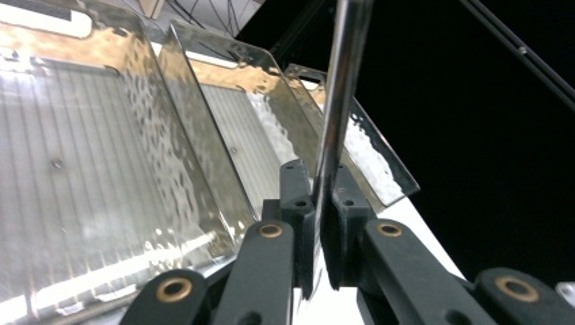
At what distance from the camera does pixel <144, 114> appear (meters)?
0.293
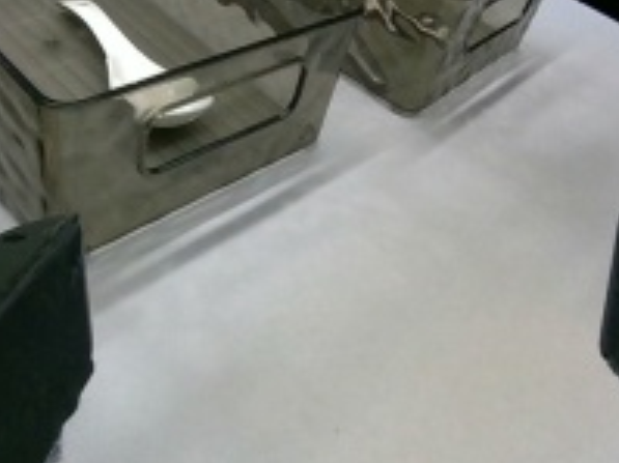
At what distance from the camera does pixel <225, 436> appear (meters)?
0.223
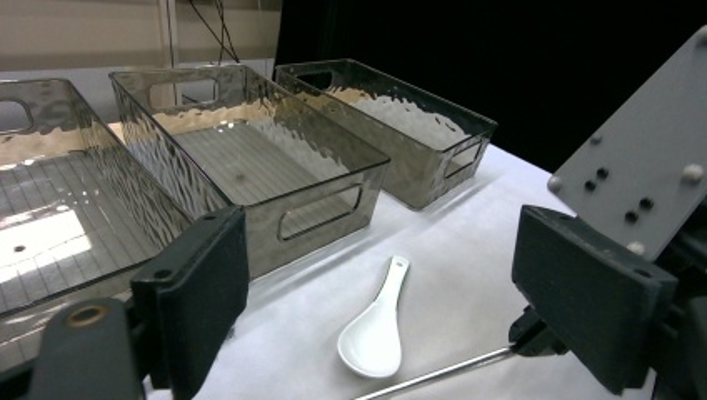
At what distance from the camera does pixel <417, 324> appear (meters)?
0.277
